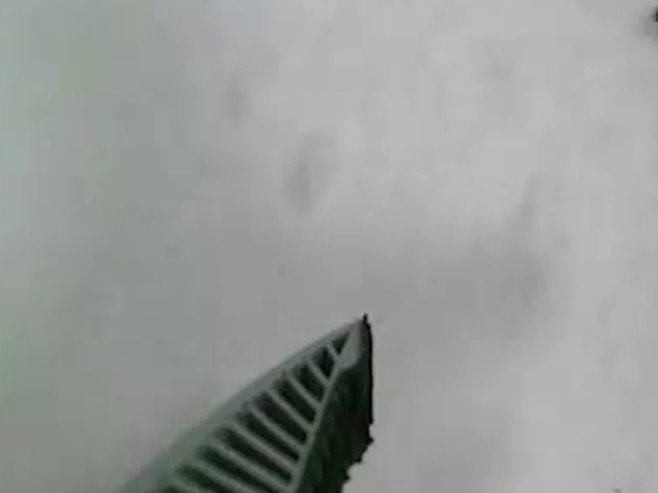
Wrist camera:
Is the spot at pixel [340, 308] less than 43 cm away from where the picture was taken?
yes
Is the spot at pixel [490, 236] more distant from the camera than 30 cm?
no
Checking: how far is the spot at pixel [655, 473] from my camera right now? Reply in plain English.
About 15.0 cm.
Estimate depth: the spot at pixel [423, 184]. Reply in plain English.
Roughly 17.5 cm from the viewpoint.
So how far is the spot at pixel [116, 462] from the spot at pixel [490, 236]? Reply in plain English.
I'd say 9.5 cm.
